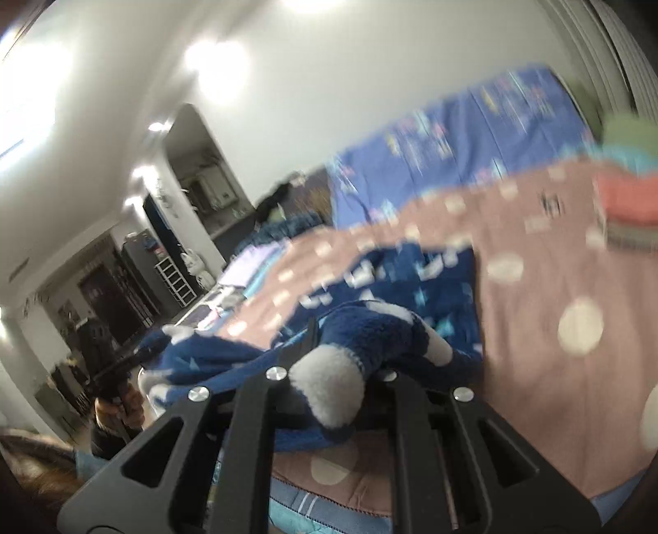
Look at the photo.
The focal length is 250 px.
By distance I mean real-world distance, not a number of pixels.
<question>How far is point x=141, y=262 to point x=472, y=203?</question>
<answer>4.8 m.</answer>
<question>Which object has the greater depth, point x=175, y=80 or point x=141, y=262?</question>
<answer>Point x=141, y=262.</answer>
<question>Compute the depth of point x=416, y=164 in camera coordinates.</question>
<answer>1.2 m.</answer>
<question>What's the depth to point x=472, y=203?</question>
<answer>0.7 m.</answer>
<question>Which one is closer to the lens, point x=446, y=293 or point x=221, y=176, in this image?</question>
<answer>Point x=446, y=293.</answer>
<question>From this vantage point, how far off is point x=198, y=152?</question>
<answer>3.3 m.</answer>
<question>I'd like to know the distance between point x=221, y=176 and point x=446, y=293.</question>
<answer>4.2 m.</answer>
